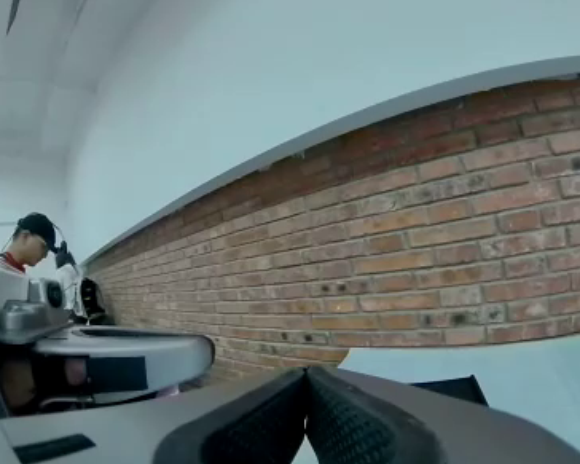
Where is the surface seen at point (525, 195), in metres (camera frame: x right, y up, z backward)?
(0.574, 0.101, -0.436)

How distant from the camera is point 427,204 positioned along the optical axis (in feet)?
1.91

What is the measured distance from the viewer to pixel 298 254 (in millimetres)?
824

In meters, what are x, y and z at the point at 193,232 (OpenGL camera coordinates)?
(-0.482, 0.003, -1.174)

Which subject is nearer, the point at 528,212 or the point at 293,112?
the point at 528,212

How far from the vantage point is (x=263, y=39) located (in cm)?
70.8

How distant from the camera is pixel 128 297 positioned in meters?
1.83

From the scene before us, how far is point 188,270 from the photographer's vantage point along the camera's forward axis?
1.22 meters

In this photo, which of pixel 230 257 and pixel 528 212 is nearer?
pixel 528 212

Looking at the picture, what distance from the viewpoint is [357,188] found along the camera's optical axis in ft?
2.28

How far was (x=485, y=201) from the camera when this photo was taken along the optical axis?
49.6cm

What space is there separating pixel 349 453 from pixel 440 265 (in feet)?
2.08

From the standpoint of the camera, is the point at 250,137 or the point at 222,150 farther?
the point at 222,150

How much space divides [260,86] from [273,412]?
842 millimetres

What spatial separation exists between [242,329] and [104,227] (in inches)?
60.76

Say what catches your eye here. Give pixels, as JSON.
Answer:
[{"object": "black box", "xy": [450, 393]}]

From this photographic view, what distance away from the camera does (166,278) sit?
54.24 inches

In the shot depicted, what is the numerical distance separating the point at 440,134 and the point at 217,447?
2.382 ft
